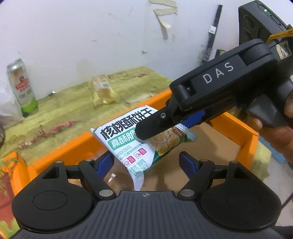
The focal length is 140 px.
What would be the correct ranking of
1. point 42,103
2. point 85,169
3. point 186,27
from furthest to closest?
point 186,27, point 42,103, point 85,169

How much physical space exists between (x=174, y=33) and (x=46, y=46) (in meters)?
0.585

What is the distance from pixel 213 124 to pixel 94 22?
474 mm

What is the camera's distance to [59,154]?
16.7 cm

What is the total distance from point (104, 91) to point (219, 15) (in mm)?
972

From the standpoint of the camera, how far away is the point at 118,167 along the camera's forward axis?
205 millimetres

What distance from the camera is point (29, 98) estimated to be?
28.2cm

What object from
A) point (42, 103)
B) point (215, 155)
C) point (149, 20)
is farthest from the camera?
point (149, 20)

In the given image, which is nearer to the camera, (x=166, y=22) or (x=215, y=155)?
(x=215, y=155)

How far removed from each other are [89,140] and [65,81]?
340mm

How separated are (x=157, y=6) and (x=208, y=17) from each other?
0.449 metres

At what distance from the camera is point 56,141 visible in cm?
23.0

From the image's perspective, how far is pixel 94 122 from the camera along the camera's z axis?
0.277 metres

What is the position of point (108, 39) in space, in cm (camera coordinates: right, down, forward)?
(-13.7, -29.2, 43.0)

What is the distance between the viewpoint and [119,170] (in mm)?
201

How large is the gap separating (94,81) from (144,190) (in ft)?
1.053

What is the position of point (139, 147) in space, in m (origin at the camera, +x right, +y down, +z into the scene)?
(-0.007, 0.028, 0.141)

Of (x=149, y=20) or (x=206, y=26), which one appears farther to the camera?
(x=206, y=26)

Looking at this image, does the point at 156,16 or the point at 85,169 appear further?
the point at 156,16

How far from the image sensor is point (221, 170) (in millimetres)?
85

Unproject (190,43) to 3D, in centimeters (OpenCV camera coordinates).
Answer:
(26.2, -45.5, 70.3)

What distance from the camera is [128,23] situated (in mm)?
430

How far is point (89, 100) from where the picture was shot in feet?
1.097
